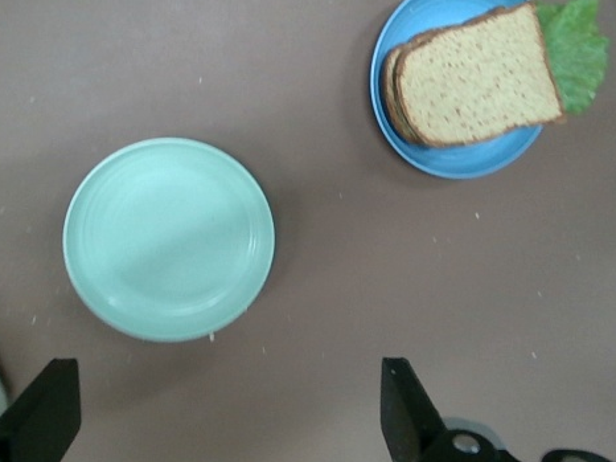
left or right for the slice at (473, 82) Pretty sure it's right.
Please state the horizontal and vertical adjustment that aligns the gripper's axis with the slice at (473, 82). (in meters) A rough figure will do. Shift 0.20 meters right and 0.12 meters up.
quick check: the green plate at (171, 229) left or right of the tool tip Should be left.
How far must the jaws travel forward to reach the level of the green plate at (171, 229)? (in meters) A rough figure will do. I'd say 0.34 meters.
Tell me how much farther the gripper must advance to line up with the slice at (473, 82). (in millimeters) Around 321 millimeters forward.
